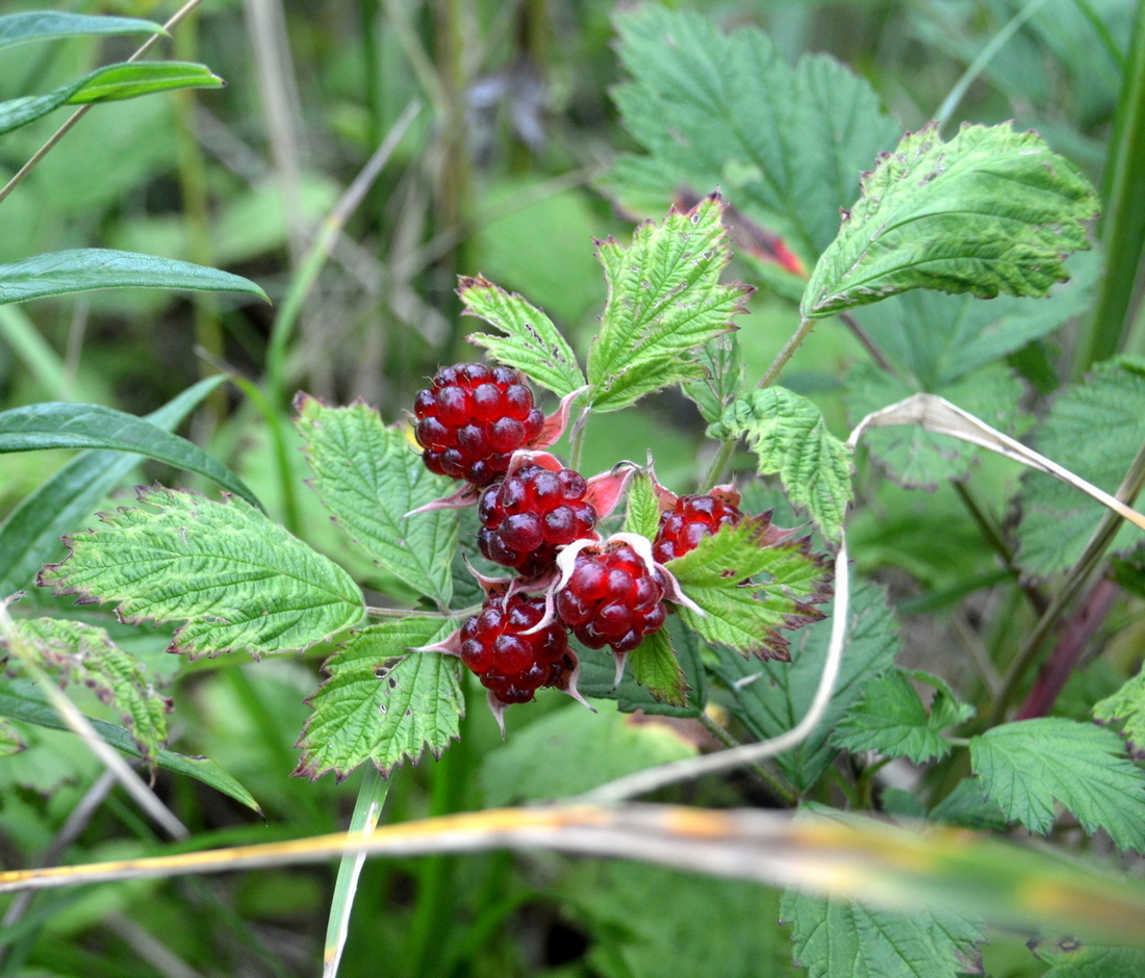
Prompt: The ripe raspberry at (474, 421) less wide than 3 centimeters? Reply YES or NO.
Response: YES.

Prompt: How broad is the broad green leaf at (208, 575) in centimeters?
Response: 1.8 centimeters.

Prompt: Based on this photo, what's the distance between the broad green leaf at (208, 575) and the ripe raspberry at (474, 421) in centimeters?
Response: 3.5 centimeters.

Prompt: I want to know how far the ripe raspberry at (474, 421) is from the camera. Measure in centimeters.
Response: 16.1 centimeters.

